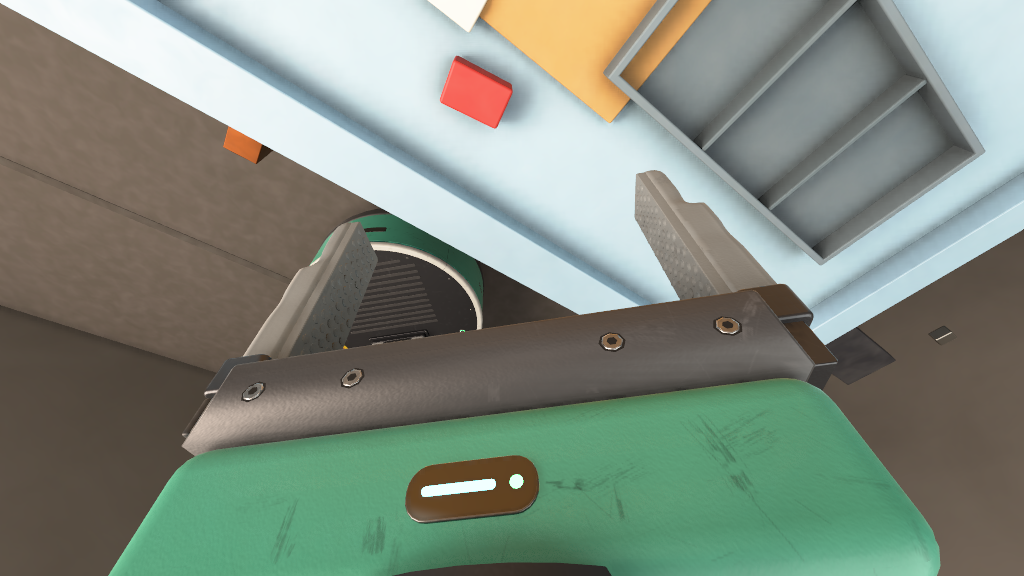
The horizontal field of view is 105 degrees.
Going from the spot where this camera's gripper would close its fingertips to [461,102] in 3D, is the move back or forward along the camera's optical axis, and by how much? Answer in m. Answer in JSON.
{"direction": "forward", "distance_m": 0.210}

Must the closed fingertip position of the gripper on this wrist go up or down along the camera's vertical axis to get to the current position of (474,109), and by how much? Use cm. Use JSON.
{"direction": "up", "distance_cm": 14.3}

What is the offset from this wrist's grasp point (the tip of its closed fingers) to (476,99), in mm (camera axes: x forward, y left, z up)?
(208, 28, 150)

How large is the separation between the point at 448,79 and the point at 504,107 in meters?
0.057

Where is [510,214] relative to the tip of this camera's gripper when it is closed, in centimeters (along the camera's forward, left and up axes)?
(31.8, -0.4, 6.1)

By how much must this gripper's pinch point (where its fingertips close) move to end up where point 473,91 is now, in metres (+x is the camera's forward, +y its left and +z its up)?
(0.204, 0.030, 0.155)

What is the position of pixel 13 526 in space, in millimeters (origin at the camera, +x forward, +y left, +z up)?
(1178, 1496, -716)

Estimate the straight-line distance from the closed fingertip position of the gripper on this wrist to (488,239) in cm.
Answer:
30.6

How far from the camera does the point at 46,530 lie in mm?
1209

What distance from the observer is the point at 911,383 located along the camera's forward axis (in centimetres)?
141.2

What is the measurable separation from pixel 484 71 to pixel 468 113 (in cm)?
4.0

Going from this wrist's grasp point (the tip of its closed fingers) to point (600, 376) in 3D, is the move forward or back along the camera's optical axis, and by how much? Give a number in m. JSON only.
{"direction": "back", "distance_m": 0.095}

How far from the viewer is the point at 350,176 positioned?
0.411 meters

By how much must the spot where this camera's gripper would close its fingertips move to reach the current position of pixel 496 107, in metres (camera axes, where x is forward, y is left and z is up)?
(0.214, 0.009, 0.144)

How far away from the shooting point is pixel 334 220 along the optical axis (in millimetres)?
1313

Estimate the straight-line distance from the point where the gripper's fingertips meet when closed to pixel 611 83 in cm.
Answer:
29.5

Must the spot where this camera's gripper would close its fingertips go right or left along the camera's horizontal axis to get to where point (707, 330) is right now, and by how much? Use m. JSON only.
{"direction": "right", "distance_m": 0.041}

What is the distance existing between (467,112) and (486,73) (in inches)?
1.52

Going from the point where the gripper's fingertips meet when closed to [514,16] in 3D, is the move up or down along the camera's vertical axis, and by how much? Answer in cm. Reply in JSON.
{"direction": "up", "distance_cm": 20.9}

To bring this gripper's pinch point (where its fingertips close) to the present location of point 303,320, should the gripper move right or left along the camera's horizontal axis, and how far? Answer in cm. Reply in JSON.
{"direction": "left", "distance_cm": 5.6}
